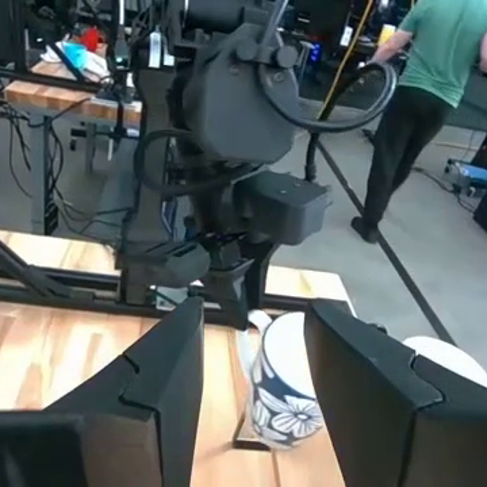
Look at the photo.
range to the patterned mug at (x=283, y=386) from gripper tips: 24 cm
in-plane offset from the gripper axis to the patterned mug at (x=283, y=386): 3 cm right; 16 cm down
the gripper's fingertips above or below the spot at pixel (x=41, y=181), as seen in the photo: below
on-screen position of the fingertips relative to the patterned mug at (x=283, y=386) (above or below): above
